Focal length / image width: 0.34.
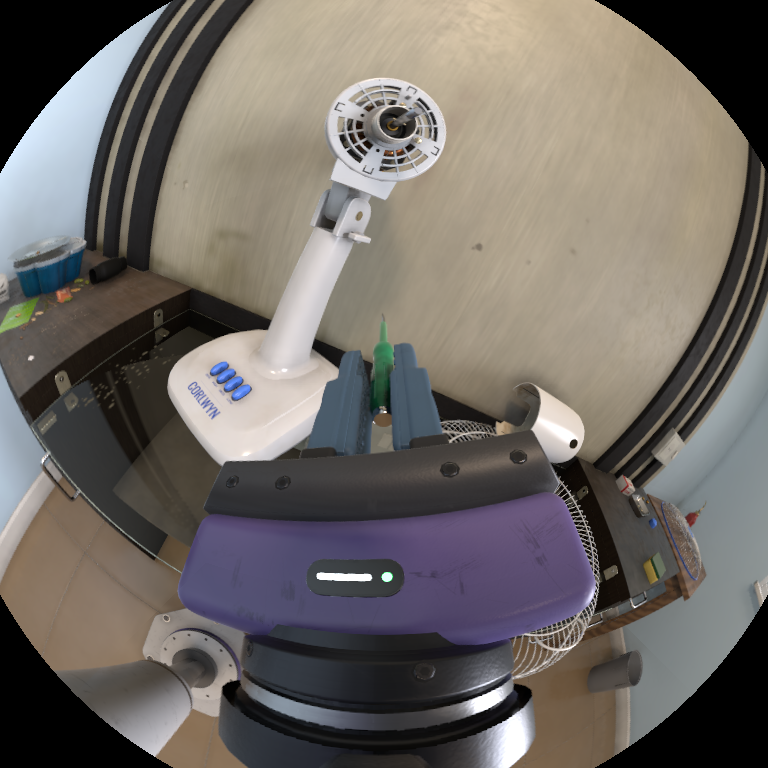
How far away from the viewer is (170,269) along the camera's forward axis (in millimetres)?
409

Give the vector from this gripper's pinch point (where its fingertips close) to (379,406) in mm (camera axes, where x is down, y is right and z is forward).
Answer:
(20, -1, -23)

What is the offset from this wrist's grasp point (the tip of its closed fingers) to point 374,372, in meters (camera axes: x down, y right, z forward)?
(0.003, -0.004, 0.001)

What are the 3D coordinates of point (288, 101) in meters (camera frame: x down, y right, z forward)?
(-0.468, -0.158, 0.233)

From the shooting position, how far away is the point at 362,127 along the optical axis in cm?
17.7

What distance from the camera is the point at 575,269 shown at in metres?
0.343

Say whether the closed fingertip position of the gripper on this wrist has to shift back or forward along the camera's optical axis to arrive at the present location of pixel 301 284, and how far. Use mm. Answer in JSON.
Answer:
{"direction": "forward", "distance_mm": 134}

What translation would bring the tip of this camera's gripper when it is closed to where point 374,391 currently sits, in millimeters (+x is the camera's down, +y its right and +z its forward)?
(13, -3, -14)

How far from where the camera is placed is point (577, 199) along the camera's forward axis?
0.276m

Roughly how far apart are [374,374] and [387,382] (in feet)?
0.042

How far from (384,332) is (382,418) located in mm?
90

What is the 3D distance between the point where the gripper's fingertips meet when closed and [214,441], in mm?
222

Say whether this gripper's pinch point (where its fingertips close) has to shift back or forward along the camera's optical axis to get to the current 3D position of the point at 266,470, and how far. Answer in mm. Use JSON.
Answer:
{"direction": "back", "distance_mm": 86}

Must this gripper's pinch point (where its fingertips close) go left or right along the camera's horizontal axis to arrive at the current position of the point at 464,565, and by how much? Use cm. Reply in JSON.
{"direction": "right", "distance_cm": 1.6}

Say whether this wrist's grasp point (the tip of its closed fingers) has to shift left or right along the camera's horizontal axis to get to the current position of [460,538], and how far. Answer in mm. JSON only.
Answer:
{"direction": "right", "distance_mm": 17}

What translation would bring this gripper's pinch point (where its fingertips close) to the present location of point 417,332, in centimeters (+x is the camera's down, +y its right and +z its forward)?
(-7.9, 5.9, 29.4)

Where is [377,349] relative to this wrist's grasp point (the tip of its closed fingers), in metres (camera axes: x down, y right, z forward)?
(-0.014, -0.003, 0.021)

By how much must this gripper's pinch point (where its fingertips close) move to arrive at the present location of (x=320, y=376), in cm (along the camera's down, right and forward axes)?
(-0.2, -9.1, 22.3)

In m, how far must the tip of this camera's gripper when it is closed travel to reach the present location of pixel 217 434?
0.220
